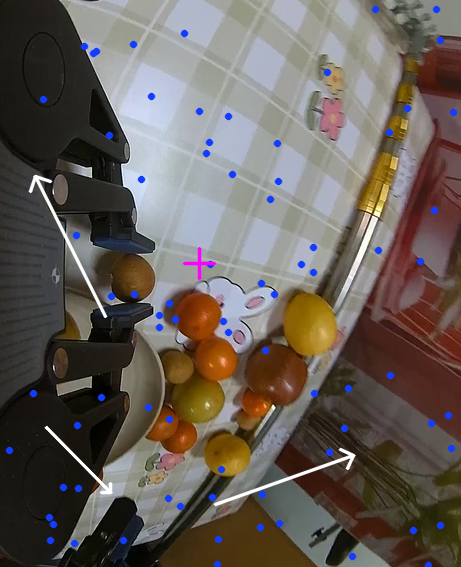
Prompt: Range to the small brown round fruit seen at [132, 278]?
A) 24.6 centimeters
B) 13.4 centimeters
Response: B)

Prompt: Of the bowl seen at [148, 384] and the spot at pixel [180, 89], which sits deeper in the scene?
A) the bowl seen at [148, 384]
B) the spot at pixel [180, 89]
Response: A)

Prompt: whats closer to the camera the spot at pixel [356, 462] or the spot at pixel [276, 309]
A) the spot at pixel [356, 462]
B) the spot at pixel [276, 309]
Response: B)

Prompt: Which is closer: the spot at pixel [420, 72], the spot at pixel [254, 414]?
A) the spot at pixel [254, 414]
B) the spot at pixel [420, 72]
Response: A)

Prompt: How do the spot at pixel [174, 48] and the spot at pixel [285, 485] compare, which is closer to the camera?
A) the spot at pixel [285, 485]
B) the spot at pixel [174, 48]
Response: B)

